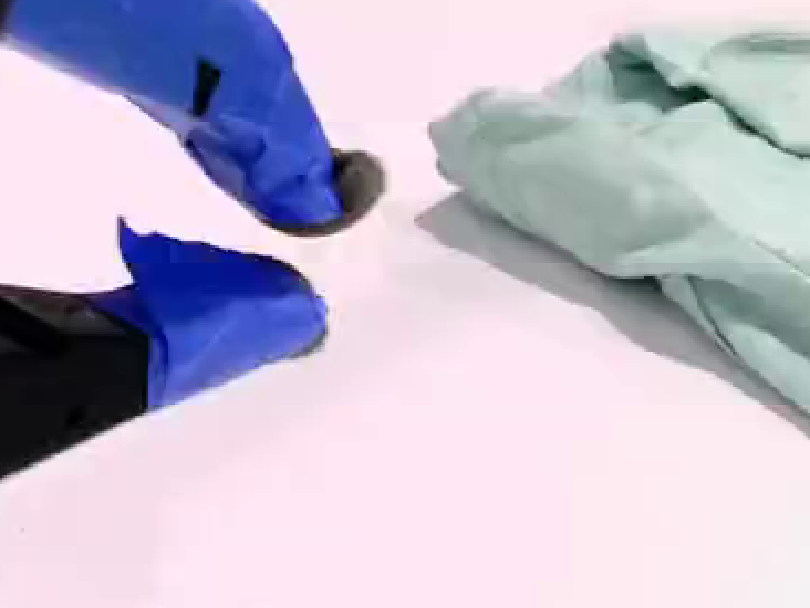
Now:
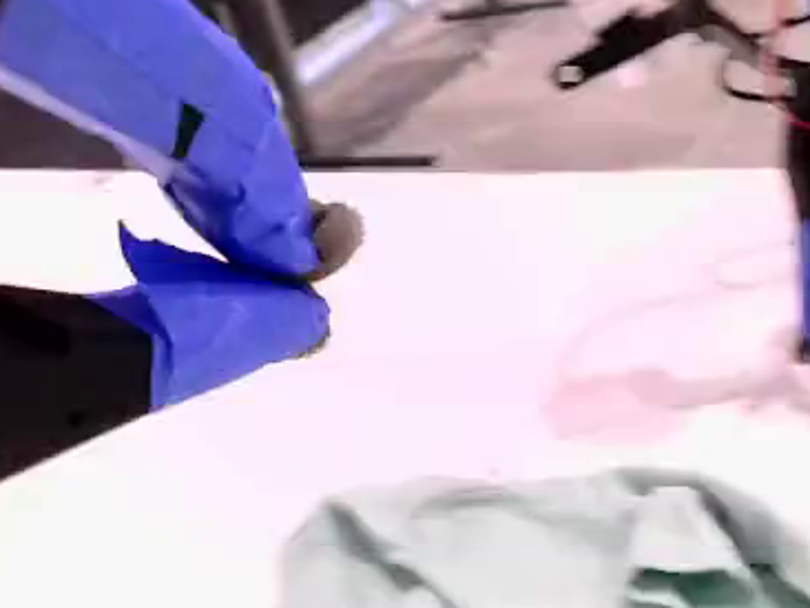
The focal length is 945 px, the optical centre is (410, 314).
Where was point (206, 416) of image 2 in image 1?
[449, 37]
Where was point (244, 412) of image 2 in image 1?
[492, 34]
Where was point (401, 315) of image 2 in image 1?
out of view
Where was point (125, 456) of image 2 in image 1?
[356, 56]
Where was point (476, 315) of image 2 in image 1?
out of view
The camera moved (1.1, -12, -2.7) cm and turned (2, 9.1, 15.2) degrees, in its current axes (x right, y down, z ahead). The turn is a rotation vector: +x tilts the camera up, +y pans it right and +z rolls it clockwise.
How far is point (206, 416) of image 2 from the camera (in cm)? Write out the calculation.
Same point in image 1: (449, 37)
Lens distortion: too large to triangulate
Depth by eye ≈ 33.1 cm
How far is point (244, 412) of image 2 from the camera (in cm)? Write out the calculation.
Same point in image 1: (492, 34)
Lens distortion: too large to triangulate
Depth by eye ≈ 32.6 cm
